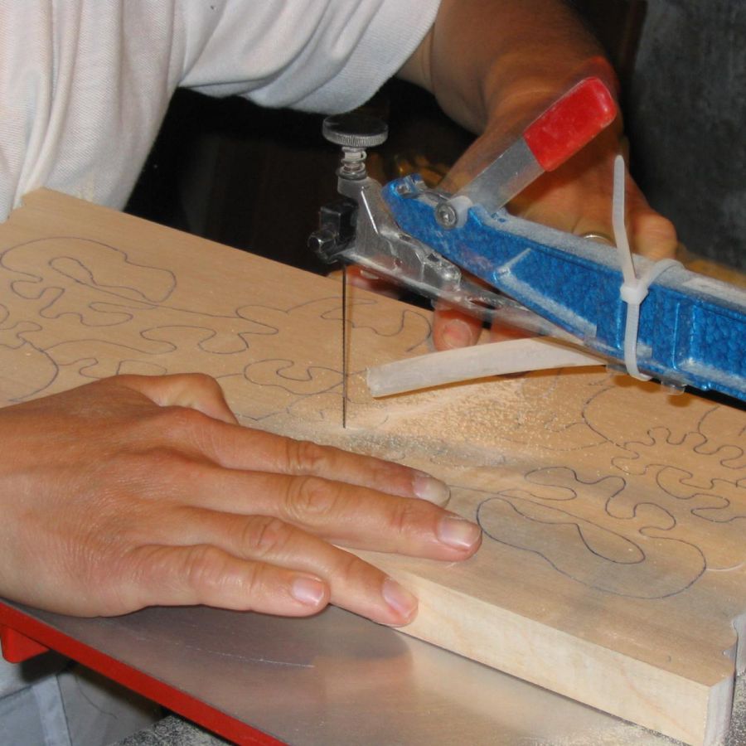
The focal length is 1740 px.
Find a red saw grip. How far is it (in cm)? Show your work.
Location: (570, 123)
Endpoints: (535, 157), (607, 89)
Apparent span = √((607 - 535)² + (157 - 89)²) = 99 px
Actual span ≈ 4.2 cm
Distance from the camera = focal length × actual span / apparent span = 1740 × 4.2 / 99 = 73.8 cm
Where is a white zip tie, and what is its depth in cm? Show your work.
Location: (630, 279)
Endpoints: (620, 155), (641, 379)
Apparent span = √((641 - 620)² + (379 - 155)²) = 225 px
Actual span ≈ 9.5 cm
Distance from the camera = focal length × actual span / apparent span = 1740 × 9.5 / 225 = 73.5 cm
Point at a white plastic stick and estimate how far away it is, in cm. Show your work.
Location: (475, 365)
Endpoints: (367, 380), (603, 360)
Apparent span = √((603 - 367)² + (380 - 360)²) = 237 px
Actual span ≈ 11.7 cm
Distance from the camera = focal length × actual span / apparent span = 1740 × 11.7 / 237 = 85.9 cm
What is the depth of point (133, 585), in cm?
78.6
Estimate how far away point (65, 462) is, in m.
0.820
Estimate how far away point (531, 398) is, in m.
0.940
